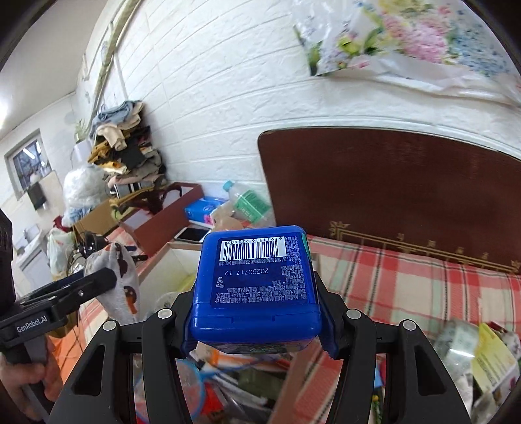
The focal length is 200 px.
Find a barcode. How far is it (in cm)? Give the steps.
Location: (253, 249)
Edge pixels: (220, 251), (285, 246)
Size in pixels = sqrt((285 - 220)**2 + (251 - 246)**2) = 65 px
Physical size ~ 3.2 cm
Depth = focal length * physical size / size in pixels = 200 * 3.2 / 65 = 9.8 cm
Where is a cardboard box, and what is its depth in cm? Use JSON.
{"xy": [182, 245], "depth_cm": 36.5}
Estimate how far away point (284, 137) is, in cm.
38.0
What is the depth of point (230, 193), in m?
0.544
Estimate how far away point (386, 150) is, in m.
0.272
